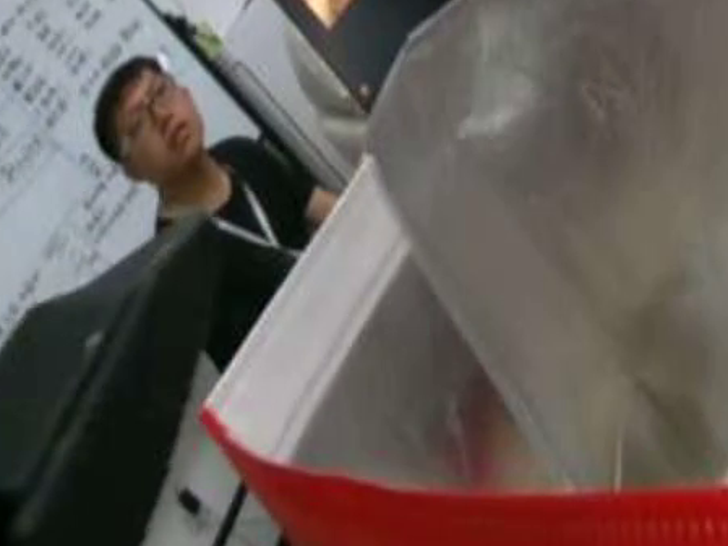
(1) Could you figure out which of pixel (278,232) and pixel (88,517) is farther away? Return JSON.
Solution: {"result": "pixel (278,232)"}
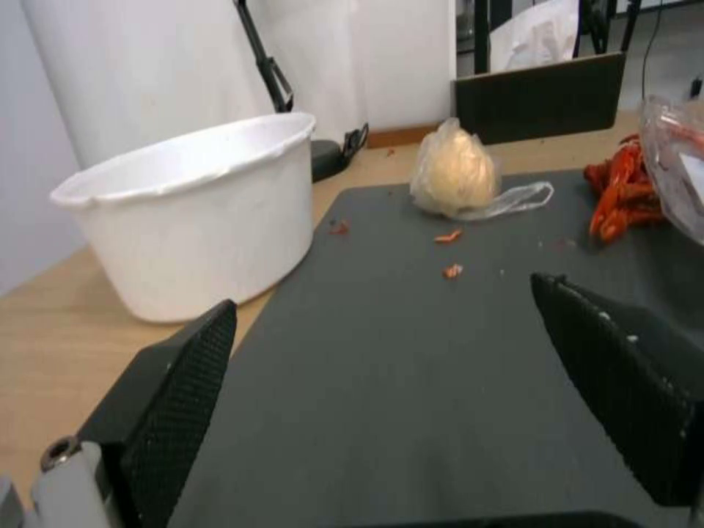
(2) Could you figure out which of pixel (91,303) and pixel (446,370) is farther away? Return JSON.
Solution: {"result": "pixel (91,303)"}
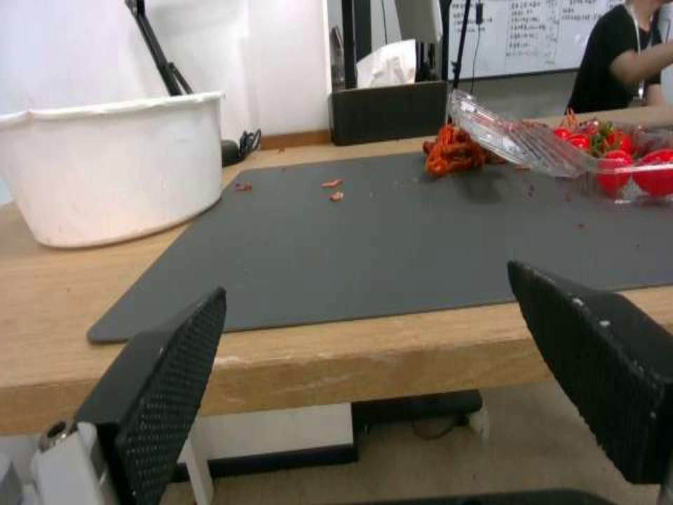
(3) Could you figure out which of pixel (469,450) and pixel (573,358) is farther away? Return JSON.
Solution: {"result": "pixel (469,450)"}
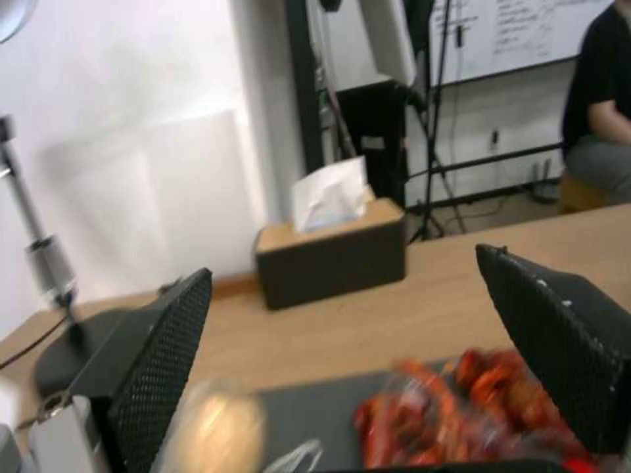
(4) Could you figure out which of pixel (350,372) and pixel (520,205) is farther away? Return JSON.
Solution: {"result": "pixel (520,205)"}
